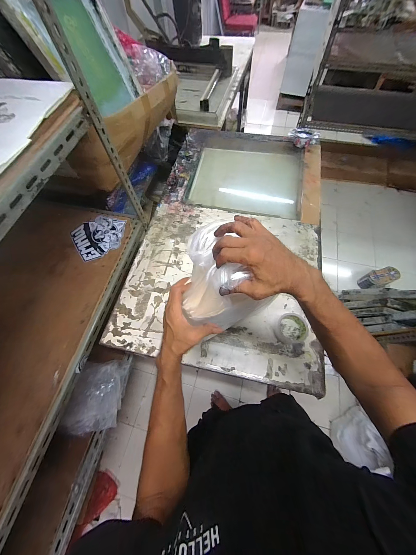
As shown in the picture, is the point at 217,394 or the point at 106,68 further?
the point at 217,394

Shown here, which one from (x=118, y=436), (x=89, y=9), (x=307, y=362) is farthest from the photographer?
(x=118, y=436)

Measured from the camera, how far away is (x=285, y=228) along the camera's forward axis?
0.82m

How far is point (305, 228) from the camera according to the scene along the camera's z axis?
80.9 cm

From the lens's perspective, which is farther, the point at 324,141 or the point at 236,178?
the point at 324,141

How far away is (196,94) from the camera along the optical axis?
124.3 centimetres

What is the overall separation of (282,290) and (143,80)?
160.4 cm

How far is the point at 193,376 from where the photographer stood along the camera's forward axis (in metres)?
1.31

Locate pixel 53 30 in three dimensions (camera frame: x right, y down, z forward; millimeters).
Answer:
(-290, -465, 373)

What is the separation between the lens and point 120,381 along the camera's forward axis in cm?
84.7

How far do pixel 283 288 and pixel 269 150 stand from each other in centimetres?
107.1

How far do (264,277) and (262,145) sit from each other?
1.07 meters

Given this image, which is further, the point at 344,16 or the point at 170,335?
the point at 344,16

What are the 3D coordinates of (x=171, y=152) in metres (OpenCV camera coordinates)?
(-0.214, -0.733, 1.158)

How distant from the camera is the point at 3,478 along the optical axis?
1.550ft

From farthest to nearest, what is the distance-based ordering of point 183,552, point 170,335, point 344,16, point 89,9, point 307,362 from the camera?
point 344,16 → point 89,9 → point 307,362 → point 170,335 → point 183,552

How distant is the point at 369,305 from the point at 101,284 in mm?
1327

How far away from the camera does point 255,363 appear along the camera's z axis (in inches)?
23.87

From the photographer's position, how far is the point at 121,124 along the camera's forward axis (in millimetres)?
679

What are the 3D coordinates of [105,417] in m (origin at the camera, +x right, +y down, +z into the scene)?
(-0.401, 0.551, 0.778)

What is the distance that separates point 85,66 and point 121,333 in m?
0.99

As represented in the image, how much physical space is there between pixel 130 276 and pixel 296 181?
846 millimetres

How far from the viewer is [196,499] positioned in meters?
0.47
